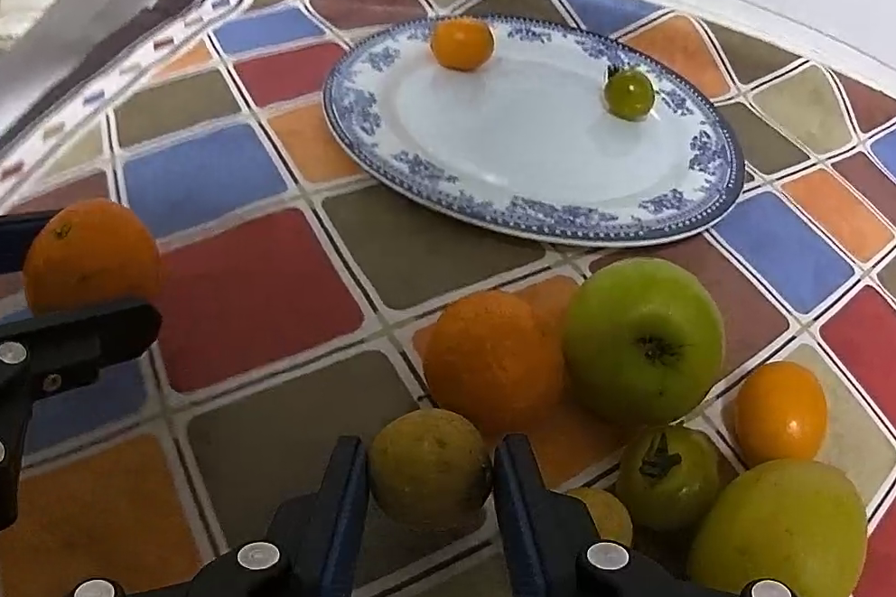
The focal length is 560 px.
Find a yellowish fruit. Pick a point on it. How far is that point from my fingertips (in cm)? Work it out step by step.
Where the fingertips would meet: pixel (435, 453), depth ≈ 12.9 cm
Yellowish fruit: pixel (430, 471), depth ≈ 10.7 cm
Ahead = object depth − fingertip depth = 10.7 − 12.9 = -2.2 cm
Right of the fingertips ≈ -0.1 cm
Down from the fingertips ≈ -0.3 cm
Straight-line distance = √(ahead² + right² + down²) = √((-2.2)² + (-0.1)² + (-0.3)²) = 2.2 cm
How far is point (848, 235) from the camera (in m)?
0.247
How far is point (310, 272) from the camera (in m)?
0.200
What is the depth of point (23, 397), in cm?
9.0
